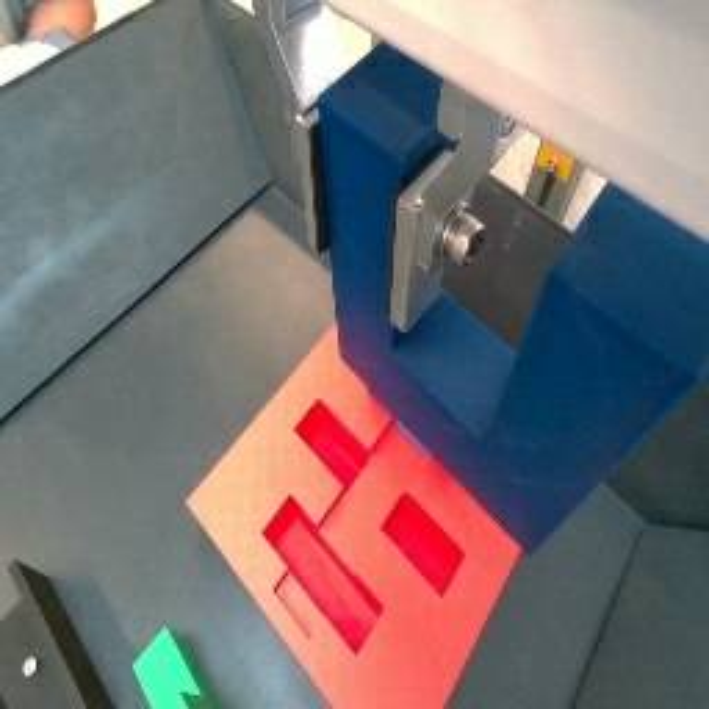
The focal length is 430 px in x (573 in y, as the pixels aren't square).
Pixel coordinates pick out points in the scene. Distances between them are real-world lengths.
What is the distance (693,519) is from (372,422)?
28.5 centimetres

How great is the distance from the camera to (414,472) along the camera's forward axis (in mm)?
388

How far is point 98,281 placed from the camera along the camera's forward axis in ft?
1.621

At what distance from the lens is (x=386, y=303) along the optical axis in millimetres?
148

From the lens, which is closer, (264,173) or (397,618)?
(397,618)

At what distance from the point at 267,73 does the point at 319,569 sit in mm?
400

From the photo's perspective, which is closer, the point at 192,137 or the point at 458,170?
the point at 458,170

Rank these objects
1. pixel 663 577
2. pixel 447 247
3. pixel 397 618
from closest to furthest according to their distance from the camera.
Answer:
pixel 447 247 → pixel 397 618 → pixel 663 577

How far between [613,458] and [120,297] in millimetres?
524

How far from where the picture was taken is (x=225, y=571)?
1.293ft

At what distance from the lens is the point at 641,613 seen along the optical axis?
35.8 cm

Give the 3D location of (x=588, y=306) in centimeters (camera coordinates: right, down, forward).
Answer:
(5.0, -0.7, 8.8)

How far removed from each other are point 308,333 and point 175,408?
0.157 m

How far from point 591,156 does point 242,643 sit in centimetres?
39.1

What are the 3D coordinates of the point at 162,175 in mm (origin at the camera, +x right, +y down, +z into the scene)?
(-227, -165, 529)

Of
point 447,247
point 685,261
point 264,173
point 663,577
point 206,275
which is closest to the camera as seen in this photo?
point 685,261

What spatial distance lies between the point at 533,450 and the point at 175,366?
43.2 centimetres

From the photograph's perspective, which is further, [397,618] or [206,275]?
[206,275]

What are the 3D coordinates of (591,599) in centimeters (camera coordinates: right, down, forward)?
(22.1, 16.6, 38.6)

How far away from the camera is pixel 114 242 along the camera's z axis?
50.3 cm

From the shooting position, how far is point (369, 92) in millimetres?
118

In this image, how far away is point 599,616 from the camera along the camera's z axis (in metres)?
0.381

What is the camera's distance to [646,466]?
383mm
